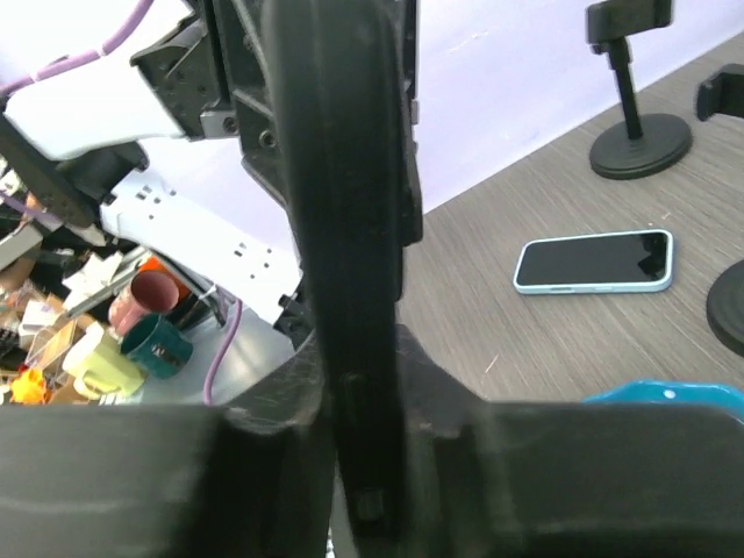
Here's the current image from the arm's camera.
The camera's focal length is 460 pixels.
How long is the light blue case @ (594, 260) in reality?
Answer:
153mm
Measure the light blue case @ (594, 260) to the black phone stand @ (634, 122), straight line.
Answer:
197mm
